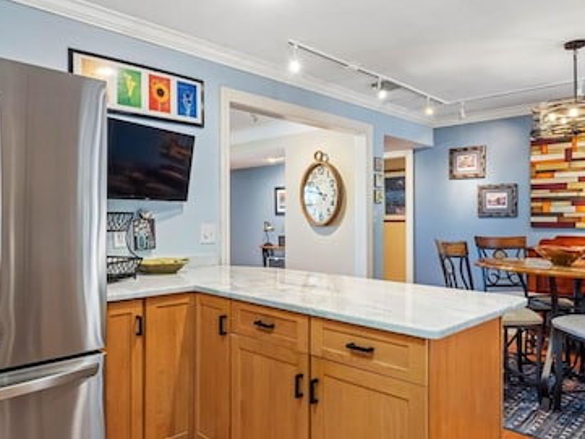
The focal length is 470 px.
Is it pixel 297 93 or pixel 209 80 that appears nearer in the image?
pixel 209 80

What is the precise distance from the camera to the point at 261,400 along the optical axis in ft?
6.68

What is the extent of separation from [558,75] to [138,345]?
159 inches

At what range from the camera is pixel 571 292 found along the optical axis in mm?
4663

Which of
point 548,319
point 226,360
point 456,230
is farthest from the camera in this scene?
point 456,230

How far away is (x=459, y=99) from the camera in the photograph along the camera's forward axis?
4879 millimetres

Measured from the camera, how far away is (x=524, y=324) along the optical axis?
10.9ft

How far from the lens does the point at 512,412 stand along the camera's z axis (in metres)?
3.24

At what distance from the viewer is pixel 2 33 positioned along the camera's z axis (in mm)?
2218

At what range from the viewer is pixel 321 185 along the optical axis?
16.3 ft

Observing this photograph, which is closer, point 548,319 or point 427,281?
point 548,319

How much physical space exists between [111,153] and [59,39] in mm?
698

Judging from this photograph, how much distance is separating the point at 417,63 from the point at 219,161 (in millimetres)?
1756

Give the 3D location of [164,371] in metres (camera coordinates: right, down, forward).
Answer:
(-0.64, 0.75, 2.23)

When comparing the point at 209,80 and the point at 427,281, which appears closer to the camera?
the point at 209,80

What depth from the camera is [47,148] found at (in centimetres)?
164

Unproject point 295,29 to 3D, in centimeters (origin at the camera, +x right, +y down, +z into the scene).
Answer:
(0, -122, 300)

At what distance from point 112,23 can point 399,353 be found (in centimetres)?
240

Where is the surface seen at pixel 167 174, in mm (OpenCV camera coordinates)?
(-787, -284, 2815)

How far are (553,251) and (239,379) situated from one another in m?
2.62

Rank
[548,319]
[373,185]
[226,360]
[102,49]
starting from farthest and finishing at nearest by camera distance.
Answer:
1. [373,185]
2. [548,319]
3. [102,49]
4. [226,360]

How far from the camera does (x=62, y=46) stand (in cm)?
245

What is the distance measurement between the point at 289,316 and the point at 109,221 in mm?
1361
